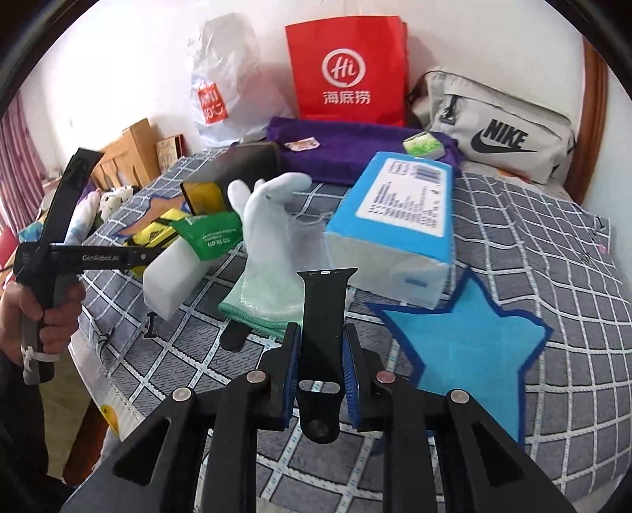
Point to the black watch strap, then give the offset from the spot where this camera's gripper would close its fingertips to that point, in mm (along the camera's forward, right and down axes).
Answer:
[322,316], offset (-8, 0, -13)

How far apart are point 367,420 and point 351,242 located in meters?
0.117

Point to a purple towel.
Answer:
(356, 154)

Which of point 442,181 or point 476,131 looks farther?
point 476,131

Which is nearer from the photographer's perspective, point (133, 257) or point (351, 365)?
point (351, 365)

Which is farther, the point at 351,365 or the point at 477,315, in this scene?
the point at 477,315

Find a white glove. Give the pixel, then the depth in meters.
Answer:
(273,245), 0.187 meters

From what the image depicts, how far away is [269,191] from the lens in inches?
7.85

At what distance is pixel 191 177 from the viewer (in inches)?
9.99

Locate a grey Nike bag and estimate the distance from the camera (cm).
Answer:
[498, 126], 29.3 cm

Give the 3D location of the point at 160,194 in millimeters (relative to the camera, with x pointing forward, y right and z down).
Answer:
(373, -305, -140)

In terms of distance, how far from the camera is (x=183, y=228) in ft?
0.558

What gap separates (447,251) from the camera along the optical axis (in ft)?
0.465

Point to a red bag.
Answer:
(348, 67)

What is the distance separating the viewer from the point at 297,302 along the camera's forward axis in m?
0.171

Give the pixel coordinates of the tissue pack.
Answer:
(399, 221)

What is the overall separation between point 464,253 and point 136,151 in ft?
3.574

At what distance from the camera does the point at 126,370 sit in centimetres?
15.0

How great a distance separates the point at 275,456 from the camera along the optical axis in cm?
11.2

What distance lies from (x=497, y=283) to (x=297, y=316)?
17.8 centimetres

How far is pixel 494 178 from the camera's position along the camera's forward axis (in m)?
0.308

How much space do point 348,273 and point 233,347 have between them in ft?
0.344

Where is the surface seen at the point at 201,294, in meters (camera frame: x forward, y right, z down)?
(0.205, -0.110, 0.024)
